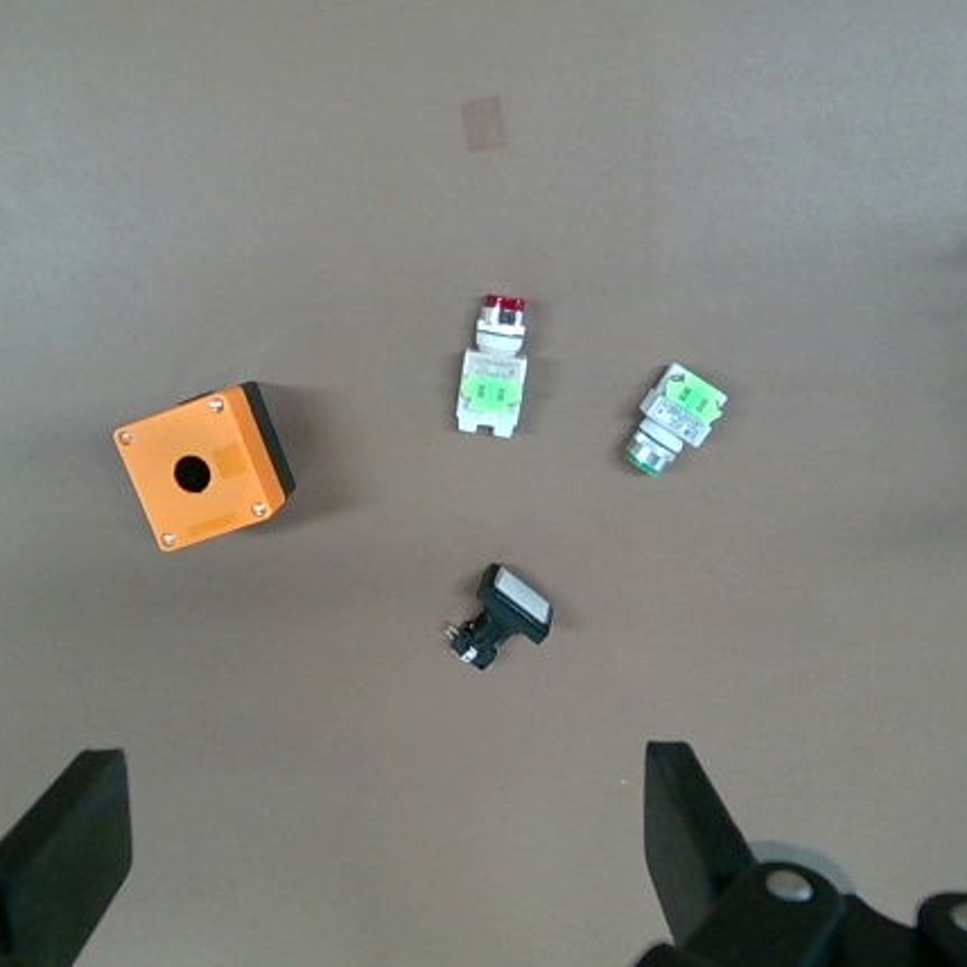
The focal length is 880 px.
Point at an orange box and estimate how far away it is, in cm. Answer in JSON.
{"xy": [206, 464], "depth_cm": 50.9}
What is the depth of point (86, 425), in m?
0.560
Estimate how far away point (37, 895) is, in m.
0.117
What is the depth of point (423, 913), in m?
0.613
